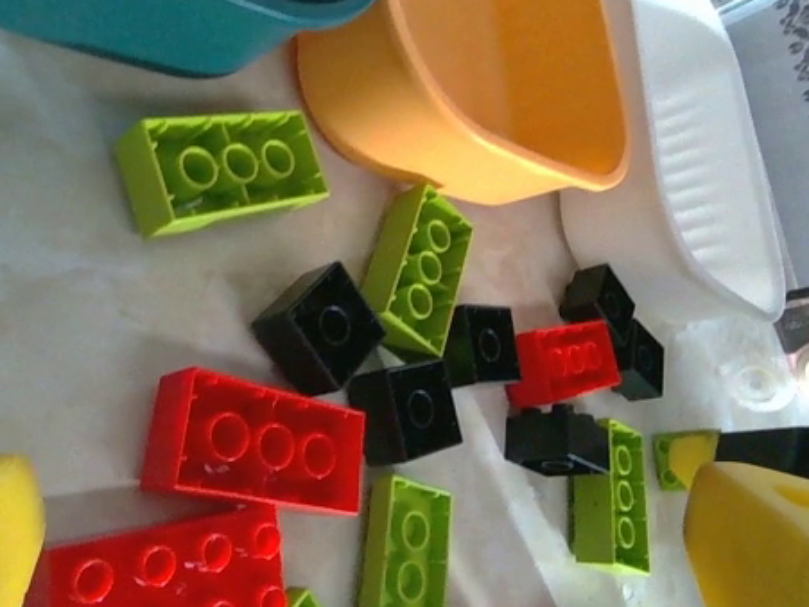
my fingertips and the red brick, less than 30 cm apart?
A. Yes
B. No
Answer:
A. Yes
